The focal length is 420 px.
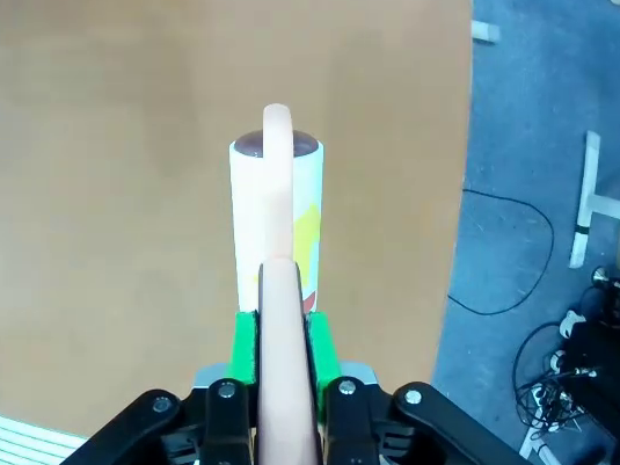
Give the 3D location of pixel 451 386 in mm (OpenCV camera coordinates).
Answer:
(478, 512, 1290)

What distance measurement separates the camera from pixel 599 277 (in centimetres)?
126.3

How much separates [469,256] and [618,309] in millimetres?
713

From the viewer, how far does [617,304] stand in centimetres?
126.3

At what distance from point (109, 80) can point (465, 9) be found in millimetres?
379

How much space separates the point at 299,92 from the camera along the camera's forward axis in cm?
39.2

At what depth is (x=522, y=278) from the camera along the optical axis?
4.053 ft

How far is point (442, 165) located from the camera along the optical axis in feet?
1.353

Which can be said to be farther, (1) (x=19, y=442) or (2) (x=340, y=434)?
(1) (x=19, y=442)

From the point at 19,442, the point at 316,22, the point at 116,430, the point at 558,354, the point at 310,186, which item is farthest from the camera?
the point at 558,354

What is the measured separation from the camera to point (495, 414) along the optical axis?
1.325 m

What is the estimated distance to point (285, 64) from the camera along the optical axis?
38.6 centimetres

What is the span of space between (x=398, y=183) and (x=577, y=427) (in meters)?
1.716

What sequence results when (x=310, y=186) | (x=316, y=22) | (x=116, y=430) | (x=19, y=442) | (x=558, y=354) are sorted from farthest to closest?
(x=558, y=354), (x=19, y=442), (x=316, y=22), (x=310, y=186), (x=116, y=430)

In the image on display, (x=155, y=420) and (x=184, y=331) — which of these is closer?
(x=155, y=420)

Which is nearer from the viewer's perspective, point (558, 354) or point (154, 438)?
point (154, 438)

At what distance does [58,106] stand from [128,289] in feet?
0.702

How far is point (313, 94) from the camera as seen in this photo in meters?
0.393

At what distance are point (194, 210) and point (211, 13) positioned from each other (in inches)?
7.91

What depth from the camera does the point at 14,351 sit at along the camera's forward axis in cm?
42.3

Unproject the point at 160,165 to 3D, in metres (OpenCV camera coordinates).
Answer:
(-0.148, -0.068, 0.398)

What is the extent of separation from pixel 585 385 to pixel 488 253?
62.6 centimetres

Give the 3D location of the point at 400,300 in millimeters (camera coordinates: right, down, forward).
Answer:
(96, 72, 434)
